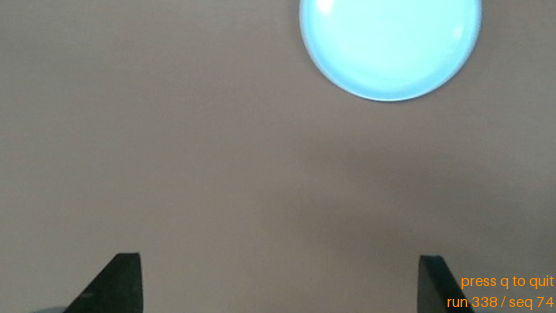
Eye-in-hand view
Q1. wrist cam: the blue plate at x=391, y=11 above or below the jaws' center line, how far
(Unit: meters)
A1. Estimate: 0.131 m up.

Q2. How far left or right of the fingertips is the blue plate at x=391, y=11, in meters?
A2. Probably 0.097 m right.

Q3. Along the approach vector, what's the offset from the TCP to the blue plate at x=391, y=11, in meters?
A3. Still 0.353 m.

